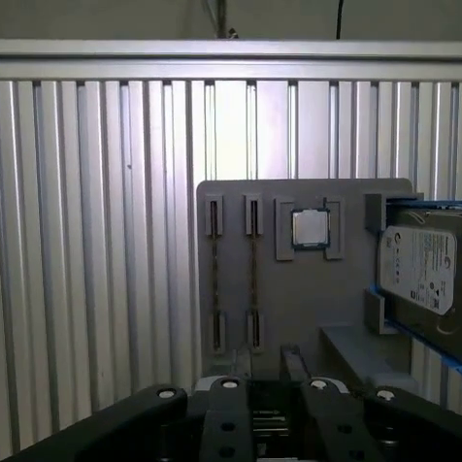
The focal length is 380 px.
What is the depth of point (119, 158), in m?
0.36
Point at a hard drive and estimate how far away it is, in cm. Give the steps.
Position in the image: (436, 281)
Edge pixels: (441, 352), (449, 208)
Span in the image = √((449 − 441)² + (352 − 208)²) = 144 px
Real span ≈ 10.0 cm
Depth = focal length × real span ÷ span in the image = 380 × 10.0 ÷ 144 = 26.4 cm
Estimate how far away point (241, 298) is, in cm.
36.8
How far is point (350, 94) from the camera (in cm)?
36.4
